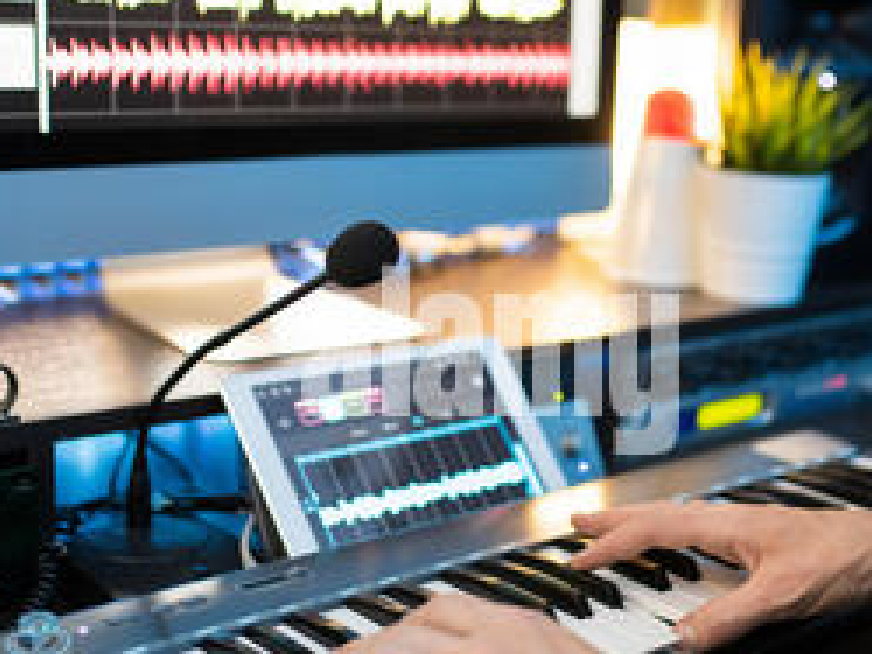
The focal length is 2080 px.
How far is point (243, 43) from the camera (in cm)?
156.3
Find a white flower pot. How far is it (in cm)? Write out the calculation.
Location: (758, 232)
Edges: (740, 302), (768, 176)
Size in pixels = sqrt((768 - 740)**2 + (302 - 176)**2) = 129 px
Physical size ~ 11.3 cm
Distance = focal length * physical size / size in pixels = 2080 * 11.3 / 129 = 182.2 cm
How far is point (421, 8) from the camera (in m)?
1.67
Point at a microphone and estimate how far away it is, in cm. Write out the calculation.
Location: (337, 271)
Edges: (124, 498), (383, 225)
Size in pixels = sqrt((383 - 124)**2 + (498 - 225)**2) = 376 px
Physical size ~ 25.7 cm
Distance = focal length * physical size / size in pixels = 2080 * 25.7 / 376 = 142.2 cm
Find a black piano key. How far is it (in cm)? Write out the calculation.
Location: (569, 578)
Edges: (506, 554), (621, 599)
Size in pixels = sqrt((621 - 506)**2 + (599 - 554)**2) = 123 px
Physical size ~ 7.8 cm
Distance = focal length * physical size / size in pixels = 2080 * 7.8 / 123 = 131.9 cm
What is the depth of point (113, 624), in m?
1.23
